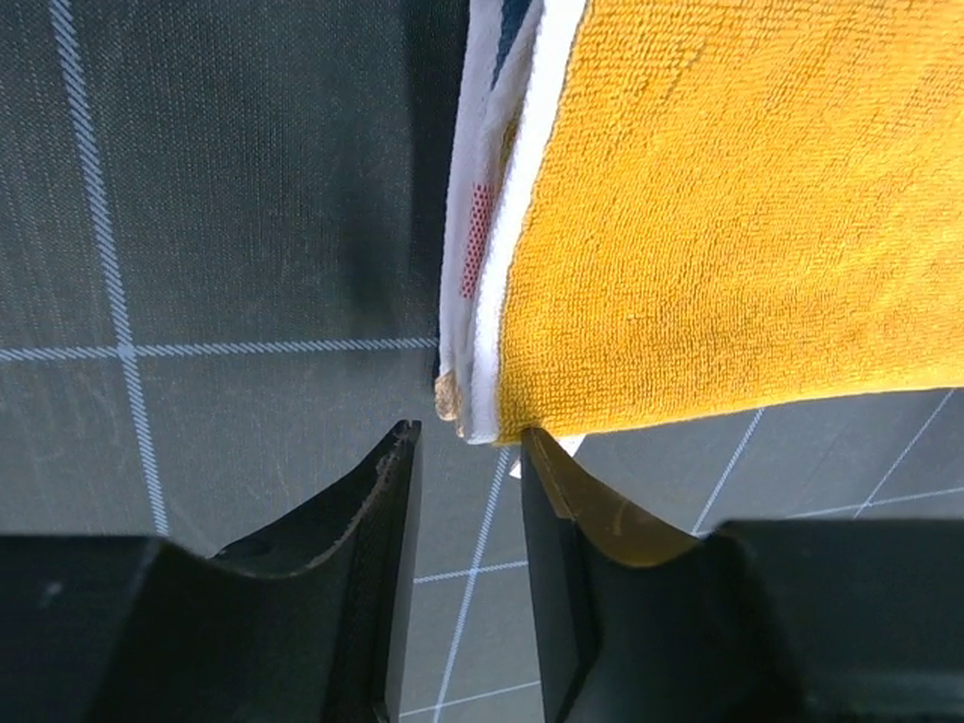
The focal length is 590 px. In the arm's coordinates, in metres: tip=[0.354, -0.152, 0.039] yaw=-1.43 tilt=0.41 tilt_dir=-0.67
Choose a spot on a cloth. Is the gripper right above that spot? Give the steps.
Cloth: pixel (728, 226)
Going straight down, the gripper lands at: (465, 427)
Offset right in the image ≈ 0.074 m
Offset up in the image ≈ 0.043 m
Image right, in the arm's axes = (cos(yaw), sin(yaw)) = (cos(-1.43), sin(-1.43)) = (0.140, -0.990)
Image up, in the arm's axes = (-sin(yaw), cos(yaw)) = (0.990, 0.140)
Move = offset right × image right + offset up × image up = 0.074 × (0.140, -0.990) + 0.043 × (0.990, 0.140) = (0.053, -0.067) m
New position = tip + move = (0.354, -0.152) + (0.053, -0.067) = (0.407, -0.219) m
Distance to move = √(0.053² + (-0.067)²) = 0.085 m
Lined up (within 0.02 m)? 0.085 ≥ 0.02, so no
